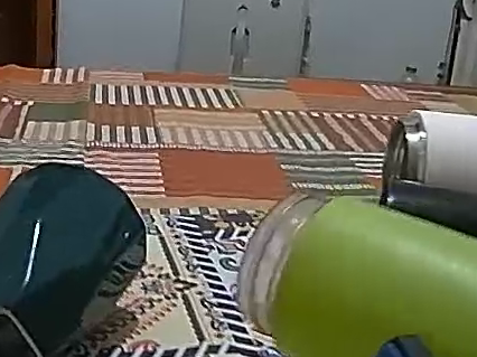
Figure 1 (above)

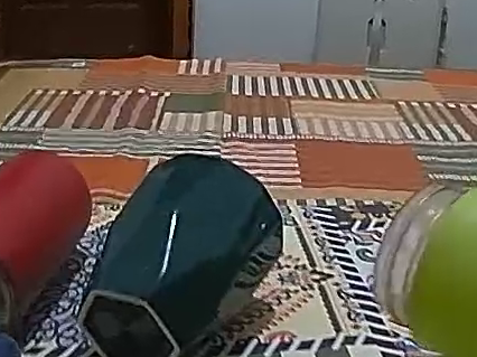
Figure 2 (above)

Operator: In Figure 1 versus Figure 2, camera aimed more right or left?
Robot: right
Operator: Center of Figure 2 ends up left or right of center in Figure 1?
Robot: left
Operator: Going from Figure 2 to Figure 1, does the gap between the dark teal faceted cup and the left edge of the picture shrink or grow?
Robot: shrink
